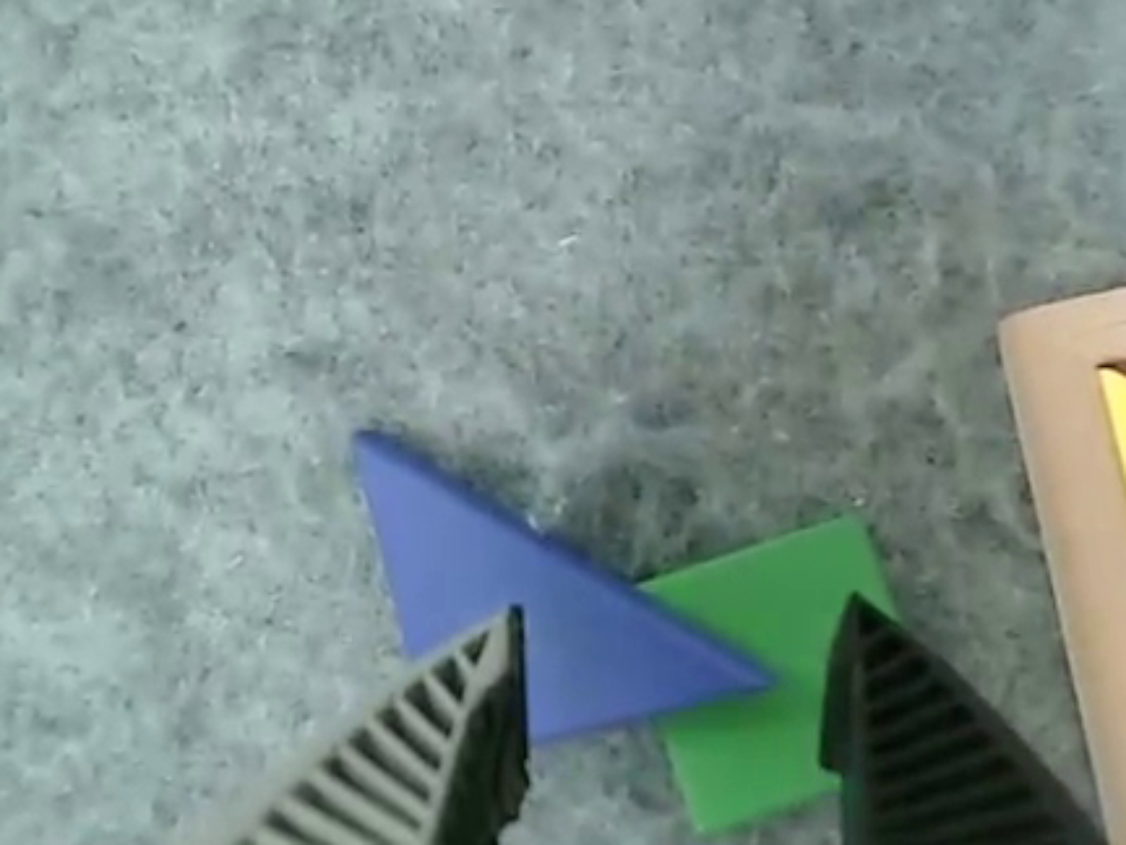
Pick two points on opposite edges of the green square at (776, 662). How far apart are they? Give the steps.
Physical size ≈ 3.5 cm
Edges: (740, 551), (819, 796)
Apparent size = √((819 - 740)² + (796 - 551)²) = 257 px
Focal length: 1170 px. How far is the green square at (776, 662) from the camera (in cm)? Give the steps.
Distance = focal length · physical size / apparent size = 1170 · 3.5 / 257 = 15.9 cm
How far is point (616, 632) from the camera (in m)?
0.152
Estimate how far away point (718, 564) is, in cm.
16.3
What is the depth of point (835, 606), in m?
0.161
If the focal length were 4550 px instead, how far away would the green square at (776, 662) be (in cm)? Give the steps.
Distance = focal length · physical size / apparent size = 4550 · 3.5 / 257 = 62.0 cm
